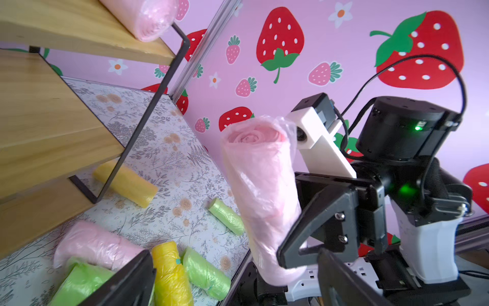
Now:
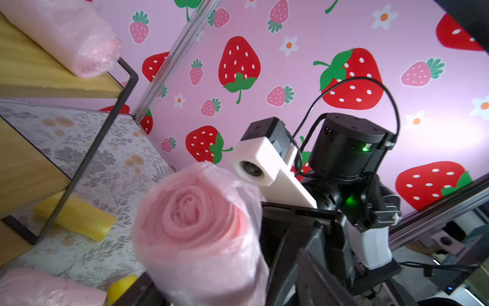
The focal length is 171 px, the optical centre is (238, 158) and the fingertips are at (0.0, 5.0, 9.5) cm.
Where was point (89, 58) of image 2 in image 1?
[149, 17]
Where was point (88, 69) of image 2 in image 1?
[147, 31]
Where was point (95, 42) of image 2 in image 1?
[155, 0]
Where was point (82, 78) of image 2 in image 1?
[141, 41]
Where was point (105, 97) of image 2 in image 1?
[159, 63]
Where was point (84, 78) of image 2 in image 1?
[143, 42]
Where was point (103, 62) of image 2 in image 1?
[160, 24]
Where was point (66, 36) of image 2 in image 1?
out of view
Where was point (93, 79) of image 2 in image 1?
[150, 43]
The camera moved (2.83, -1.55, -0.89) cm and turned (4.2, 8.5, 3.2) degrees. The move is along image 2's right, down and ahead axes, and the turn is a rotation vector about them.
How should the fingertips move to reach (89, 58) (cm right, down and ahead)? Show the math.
In image 1: (149, 17)
Lens distortion: small, but non-square pixels can throw off triangulation
Depth by eye ≈ 15.4 cm
Right of the camera ≈ -13.5 cm
Down from the camera ≈ -8.5 cm
Offset = (right, down, depth) - fingertips = (-13.5, -8.5, 15.4) - (0.0, 5.0, 9.5) = (-13.5, -13.5, 5.9) cm
Between the fingers? no
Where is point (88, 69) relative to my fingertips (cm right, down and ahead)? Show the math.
In image 1: (147, 31)
Lens distortion: small, but non-square pixels can throw off triangulation
Depth by eye ≈ 16.0 cm
Right of the camera ≈ -14.0 cm
Down from the camera ≈ -7.8 cm
Offset = (right, down, depth) - fingertips = (-14.0, -7.8, 16.0) - (0.0, 5.0, 9.5) = (-14.0, -12.8, 6.5) cm
Between the fingers? no
